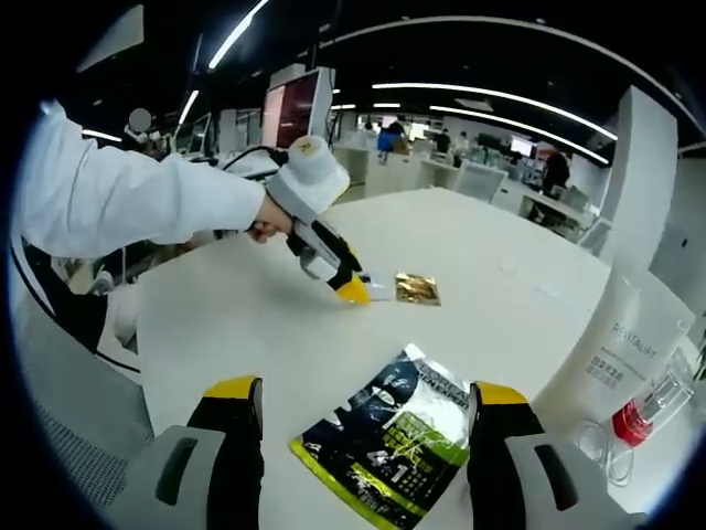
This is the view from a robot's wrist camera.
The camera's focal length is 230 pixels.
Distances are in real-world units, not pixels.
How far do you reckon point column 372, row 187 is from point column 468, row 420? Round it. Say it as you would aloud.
Three hundred ten centimetres.
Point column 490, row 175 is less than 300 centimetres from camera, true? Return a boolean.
True
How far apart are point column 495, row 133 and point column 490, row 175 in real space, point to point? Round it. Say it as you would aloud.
Three hundred twenty-eight centimetres.
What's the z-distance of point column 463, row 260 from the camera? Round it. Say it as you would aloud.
Forty-three centimetres.
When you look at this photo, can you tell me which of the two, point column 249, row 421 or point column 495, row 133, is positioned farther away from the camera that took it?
Point column 495, row 133.
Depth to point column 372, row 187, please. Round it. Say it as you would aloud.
Two hundred ninety-eight centimetres.
